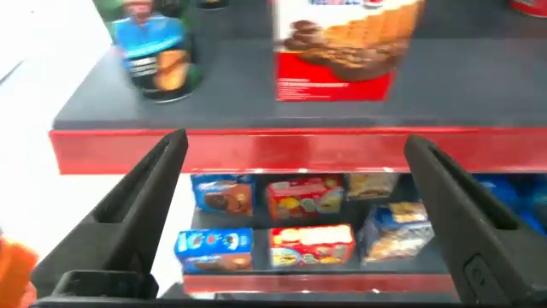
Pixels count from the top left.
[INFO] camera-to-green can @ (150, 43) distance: 21 centimetres.
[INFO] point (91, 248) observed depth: 7 centimetres.
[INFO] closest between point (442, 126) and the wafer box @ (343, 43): The wafer box @ (343, 43).
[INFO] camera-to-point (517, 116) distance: 23 centimetres.
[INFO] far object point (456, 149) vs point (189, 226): Point (189, 226).
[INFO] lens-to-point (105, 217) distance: 8 centimetres.
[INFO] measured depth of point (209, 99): 25 centimetres.
